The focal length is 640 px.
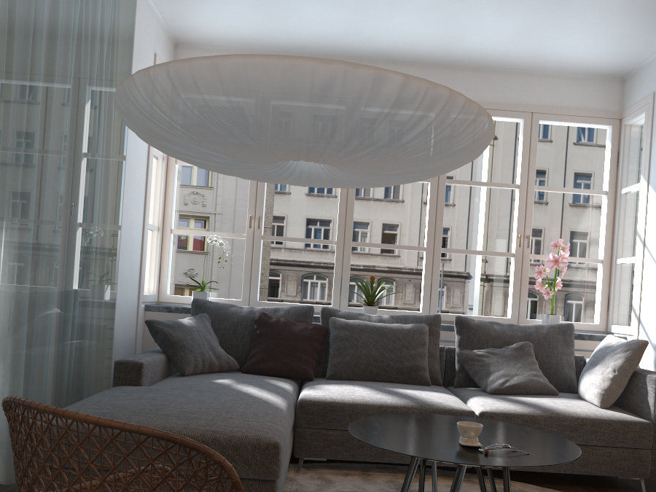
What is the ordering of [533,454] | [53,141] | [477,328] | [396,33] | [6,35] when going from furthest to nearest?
[396,33], [477,328], [53,141], [6,35], [533,454]

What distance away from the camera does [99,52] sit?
352cm

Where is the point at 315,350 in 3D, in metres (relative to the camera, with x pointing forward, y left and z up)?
(4.06, 0.08, -0.66)

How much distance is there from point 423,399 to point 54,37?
2.52 m

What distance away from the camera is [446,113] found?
6.92ft

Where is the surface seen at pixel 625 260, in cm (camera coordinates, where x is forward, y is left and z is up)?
(472, -220, -11)

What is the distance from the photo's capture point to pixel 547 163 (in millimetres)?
53143

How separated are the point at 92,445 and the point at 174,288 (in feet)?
202

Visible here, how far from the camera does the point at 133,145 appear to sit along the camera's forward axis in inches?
164

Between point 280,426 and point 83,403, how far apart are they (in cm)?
86

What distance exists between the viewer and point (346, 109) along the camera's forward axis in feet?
6.56

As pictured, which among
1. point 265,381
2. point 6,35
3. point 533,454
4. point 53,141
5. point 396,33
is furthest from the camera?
point 396,33

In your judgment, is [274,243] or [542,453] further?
[274,243]

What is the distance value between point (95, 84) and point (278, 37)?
169 cm

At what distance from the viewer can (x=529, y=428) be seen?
2.56 metres

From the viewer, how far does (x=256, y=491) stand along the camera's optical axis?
2.36 metres

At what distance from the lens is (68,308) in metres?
3.23

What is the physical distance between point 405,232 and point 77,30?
56456 millimetres

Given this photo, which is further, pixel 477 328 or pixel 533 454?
pixel 477 328

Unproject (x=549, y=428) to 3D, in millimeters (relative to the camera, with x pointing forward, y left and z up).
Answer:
(3324, -1172, -964)

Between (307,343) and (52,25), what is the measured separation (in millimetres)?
2218

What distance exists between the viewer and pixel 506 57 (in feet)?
15.7

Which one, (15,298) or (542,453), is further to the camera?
(15,298)
